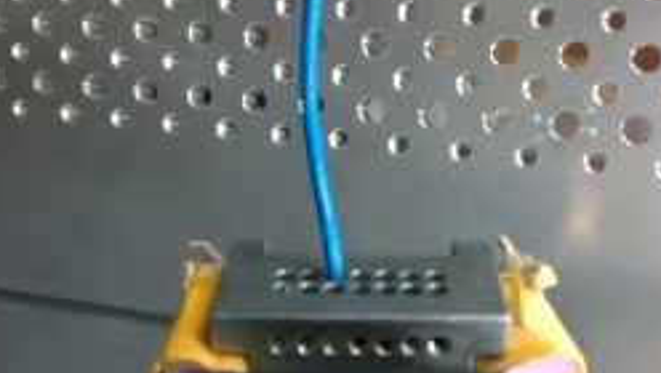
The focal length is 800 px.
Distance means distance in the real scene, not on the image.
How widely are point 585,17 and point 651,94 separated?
29mm

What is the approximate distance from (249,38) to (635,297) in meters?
0.147

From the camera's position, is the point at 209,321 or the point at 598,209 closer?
the point at 209,321

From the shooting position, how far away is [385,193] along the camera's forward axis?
257 mm

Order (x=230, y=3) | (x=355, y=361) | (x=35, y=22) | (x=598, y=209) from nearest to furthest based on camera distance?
1. (x=355, y=361)
2. (x=598, y=209)
3. (x=230, y=3)
4. (x=35, y=22)

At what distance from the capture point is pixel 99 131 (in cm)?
28.6

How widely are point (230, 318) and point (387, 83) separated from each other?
0.490ft

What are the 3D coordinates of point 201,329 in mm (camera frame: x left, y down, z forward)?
(20, 22, 121)

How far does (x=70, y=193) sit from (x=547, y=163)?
6.62 inches

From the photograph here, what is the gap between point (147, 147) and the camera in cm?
28.1

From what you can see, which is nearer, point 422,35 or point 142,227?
point 422,35

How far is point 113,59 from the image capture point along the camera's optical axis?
0.927 ft

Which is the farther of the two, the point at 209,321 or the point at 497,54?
the point at 497,54

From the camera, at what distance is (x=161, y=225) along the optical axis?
28.3cm

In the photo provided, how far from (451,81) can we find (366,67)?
0.090 ft

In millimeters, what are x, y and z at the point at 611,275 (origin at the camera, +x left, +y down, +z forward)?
(-85, 27, 238)

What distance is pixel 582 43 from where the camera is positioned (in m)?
0.234

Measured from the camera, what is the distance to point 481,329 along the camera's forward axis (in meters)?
0.114

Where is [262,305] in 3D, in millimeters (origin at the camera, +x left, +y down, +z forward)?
(10, 18, 118)

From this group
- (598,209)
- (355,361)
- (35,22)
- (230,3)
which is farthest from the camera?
(35,22)

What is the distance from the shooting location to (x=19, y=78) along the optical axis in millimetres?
294

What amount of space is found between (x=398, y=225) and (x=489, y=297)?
0.455 ft

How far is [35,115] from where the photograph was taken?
294mm
